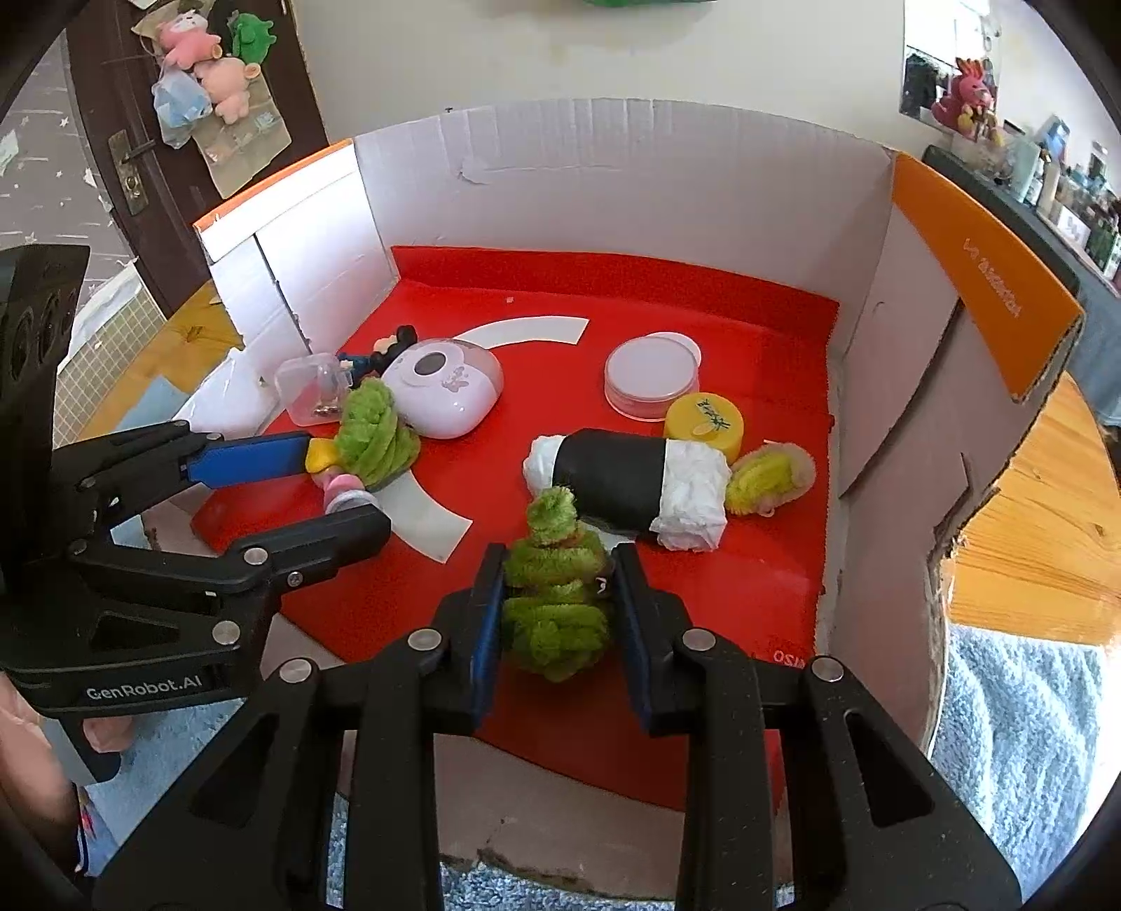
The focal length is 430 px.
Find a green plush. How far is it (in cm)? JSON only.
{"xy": [379, 447], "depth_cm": 14.6}
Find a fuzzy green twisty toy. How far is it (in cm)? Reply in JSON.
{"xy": [554, 624], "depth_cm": 9.0}
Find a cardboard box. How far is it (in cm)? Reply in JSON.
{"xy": [854, 238], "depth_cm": 13.4}
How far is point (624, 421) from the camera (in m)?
0.17
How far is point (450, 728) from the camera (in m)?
0.07
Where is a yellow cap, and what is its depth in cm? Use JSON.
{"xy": [710, 419], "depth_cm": 14.8}
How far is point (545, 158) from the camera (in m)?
0.17
